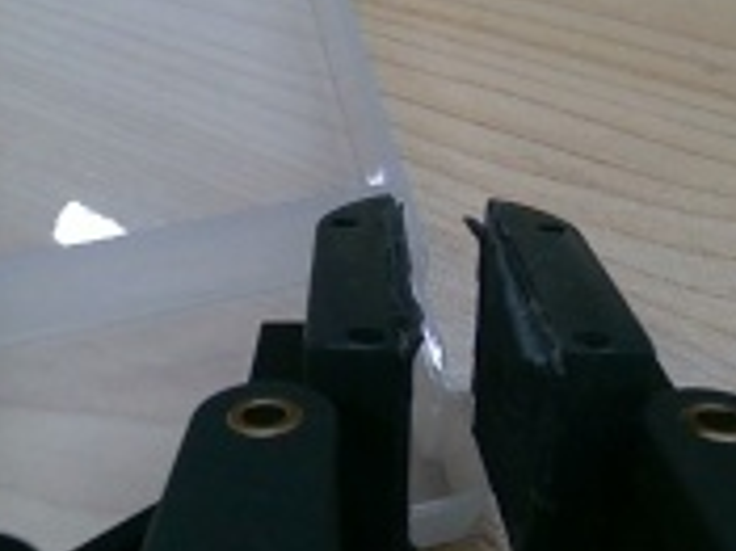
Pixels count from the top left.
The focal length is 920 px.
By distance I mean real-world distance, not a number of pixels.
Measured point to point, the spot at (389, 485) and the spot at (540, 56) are 4 inches apart.
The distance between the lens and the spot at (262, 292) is 5 inches.
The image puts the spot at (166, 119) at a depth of 6 inches.
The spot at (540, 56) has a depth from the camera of 6 inches.
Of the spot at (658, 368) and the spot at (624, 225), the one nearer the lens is the spot at (658, 368).
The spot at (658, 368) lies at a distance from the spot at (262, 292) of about 3 inches.
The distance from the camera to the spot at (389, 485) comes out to 3 inches.
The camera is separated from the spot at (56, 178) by 6 inches.
